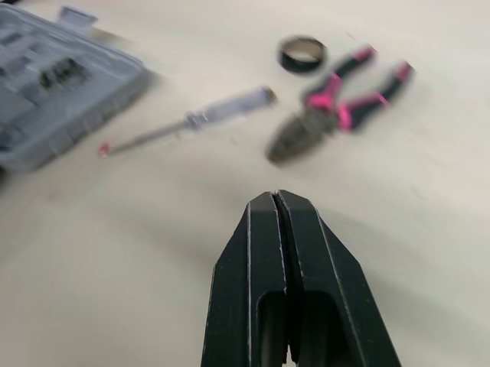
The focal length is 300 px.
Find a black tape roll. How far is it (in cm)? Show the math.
Pixel: (302, 53)
Endpoints: (279, 54), (324, 54)
Size in the image = 324 - 279 = 45 px
Actual size ~ 4.0 cm
Distance = focal length * actual size / size in the image = 300 * 4.0 / 45 = 26.7 cm
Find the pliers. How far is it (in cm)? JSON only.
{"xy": [322, 116], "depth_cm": 21.1}
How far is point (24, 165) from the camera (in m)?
0.185
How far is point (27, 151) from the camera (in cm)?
18.2
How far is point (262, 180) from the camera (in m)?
0.198
